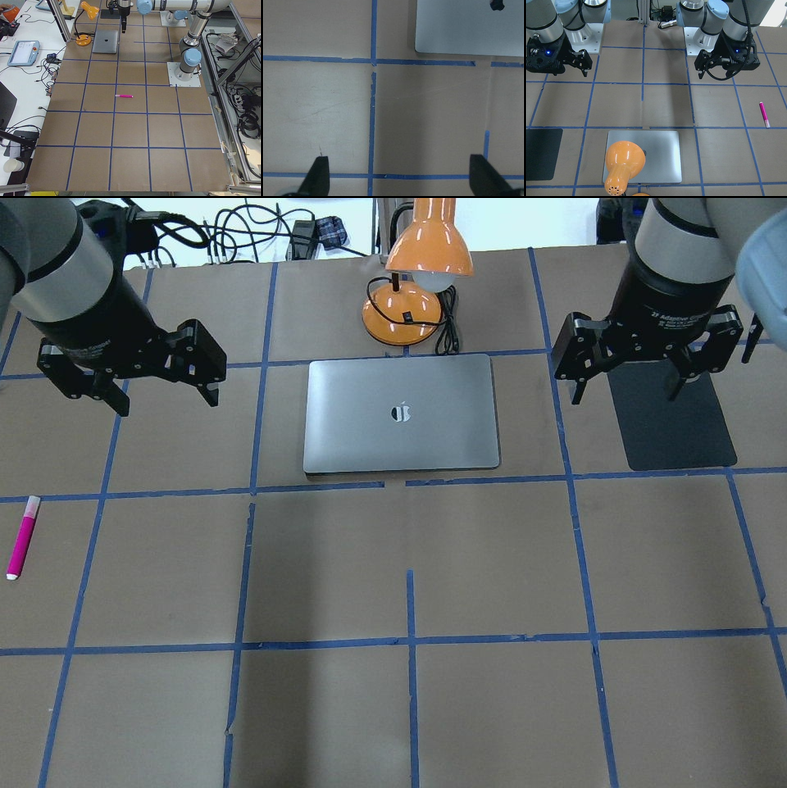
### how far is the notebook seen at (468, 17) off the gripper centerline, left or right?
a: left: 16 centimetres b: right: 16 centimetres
b

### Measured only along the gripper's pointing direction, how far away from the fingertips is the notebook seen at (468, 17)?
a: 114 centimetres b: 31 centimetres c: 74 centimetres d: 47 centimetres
b

